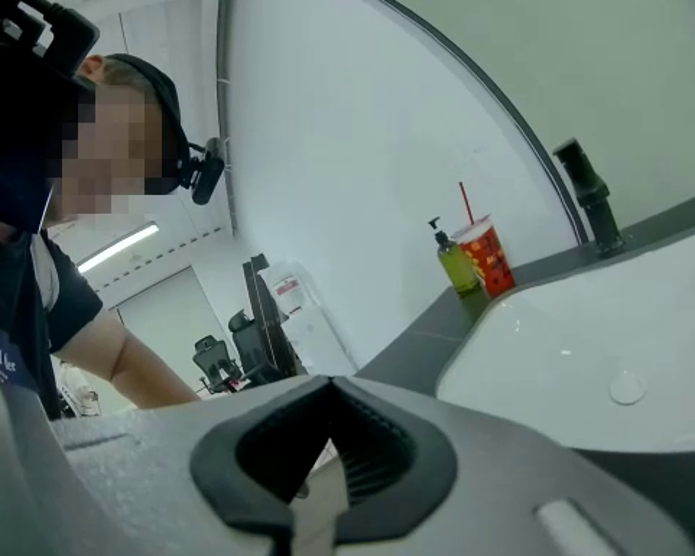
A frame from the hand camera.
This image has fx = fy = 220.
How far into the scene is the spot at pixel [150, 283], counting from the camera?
307 centimetres
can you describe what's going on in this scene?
a gripper is in the foreground beside a counter with a white basin, a dark faucet and a couple of containers. a person in a dark cap and dark top leans in on the left. behind them is a bright room with office chairs and a ceiling light.
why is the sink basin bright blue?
it isn't blue, the basin is white
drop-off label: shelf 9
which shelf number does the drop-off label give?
shelf 9
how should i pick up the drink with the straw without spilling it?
grip it gently around the middle and keep it upright
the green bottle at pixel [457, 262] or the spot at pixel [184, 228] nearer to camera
the green bottle at pixel [457, 262]
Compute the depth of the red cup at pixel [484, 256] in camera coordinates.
38 centimetres
